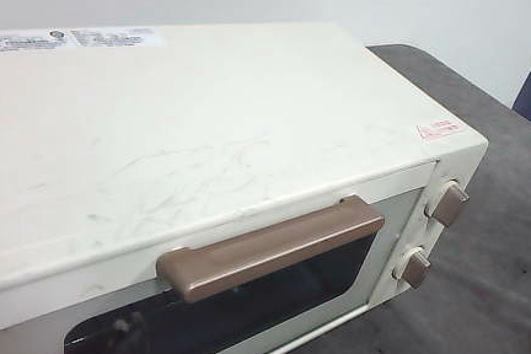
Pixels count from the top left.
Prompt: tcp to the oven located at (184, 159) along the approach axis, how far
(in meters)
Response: 0.194m

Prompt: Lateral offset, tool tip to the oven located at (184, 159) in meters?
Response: left: 0.088m

